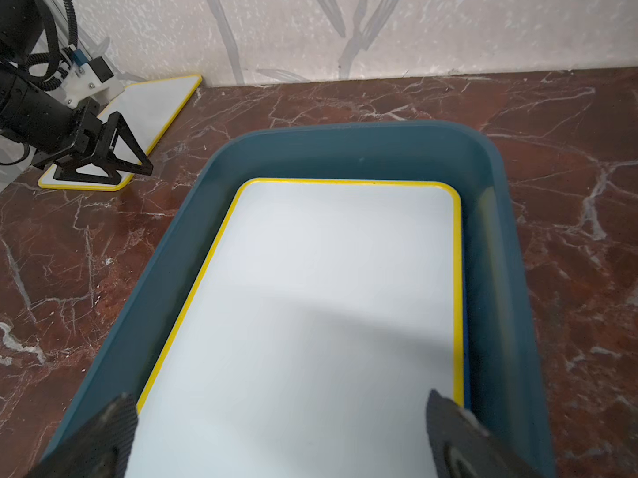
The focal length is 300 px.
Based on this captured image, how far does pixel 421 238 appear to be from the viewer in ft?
0.810

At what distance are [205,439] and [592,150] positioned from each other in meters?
0.404

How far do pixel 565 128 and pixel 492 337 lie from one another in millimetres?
259

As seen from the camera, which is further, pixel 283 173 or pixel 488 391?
pixel 283 173

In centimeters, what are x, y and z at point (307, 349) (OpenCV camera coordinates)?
(-1.0, 7.5, 21.6)

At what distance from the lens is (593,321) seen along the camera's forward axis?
0.231 m

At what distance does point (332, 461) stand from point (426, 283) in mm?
126

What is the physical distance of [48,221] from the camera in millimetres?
399

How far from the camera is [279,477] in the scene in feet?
0.582

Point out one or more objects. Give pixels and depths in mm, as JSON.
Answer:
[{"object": "storage box", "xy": [347, 152], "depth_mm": 299}]

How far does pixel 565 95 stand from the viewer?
14.22 inches

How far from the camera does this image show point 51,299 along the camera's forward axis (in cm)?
31.5

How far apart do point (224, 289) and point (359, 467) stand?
151 millimetres

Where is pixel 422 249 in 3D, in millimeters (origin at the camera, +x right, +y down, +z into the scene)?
(77, 7, 241)

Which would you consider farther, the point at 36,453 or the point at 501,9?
the point at 501,9

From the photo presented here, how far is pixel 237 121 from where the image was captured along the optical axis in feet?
1.501

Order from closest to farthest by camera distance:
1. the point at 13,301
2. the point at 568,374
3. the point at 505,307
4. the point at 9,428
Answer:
the point at 505,307 < the point at 568,374 < the point at 9,428 < the point at 13,301

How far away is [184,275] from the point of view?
0.254 metres
